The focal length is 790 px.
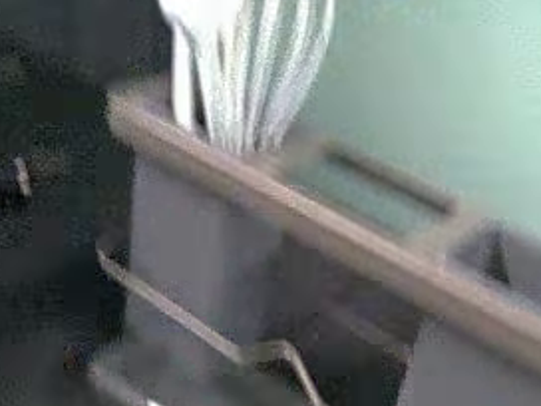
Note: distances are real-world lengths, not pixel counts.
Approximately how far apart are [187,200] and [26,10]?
2.069 feet

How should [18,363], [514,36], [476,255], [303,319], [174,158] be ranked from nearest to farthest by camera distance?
1. [476,255]
2. [174,158]
3. [18,363]
4. [303,319]
5. [514,36]

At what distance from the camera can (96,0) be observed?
916 mm

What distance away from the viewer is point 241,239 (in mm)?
335

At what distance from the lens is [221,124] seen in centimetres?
32.7

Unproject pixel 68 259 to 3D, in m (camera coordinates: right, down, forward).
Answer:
(-0.126, 0.036, 0.496)

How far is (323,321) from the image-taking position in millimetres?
486

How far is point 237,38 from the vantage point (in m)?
0.317

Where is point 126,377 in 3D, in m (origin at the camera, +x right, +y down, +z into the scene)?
(-0.072, 0.088, 0.396)

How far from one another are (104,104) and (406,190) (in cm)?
45.3

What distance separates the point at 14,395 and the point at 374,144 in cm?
60.7

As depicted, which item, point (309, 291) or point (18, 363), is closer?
point (18, 363)

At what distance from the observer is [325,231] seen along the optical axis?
0.914 feet

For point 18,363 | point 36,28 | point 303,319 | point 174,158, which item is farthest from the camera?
point 36,28

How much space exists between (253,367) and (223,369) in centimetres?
1.6

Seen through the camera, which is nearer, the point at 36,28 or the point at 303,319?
the point at 303,319

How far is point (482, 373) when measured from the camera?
0.265 m

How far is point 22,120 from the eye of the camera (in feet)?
2.127

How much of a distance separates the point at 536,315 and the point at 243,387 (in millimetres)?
200

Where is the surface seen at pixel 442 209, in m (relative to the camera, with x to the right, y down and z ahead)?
(0.067, 0.003, 0.300)

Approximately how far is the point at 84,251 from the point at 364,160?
243mm

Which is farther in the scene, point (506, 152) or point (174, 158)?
point (506, 152)

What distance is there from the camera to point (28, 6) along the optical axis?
0.879m
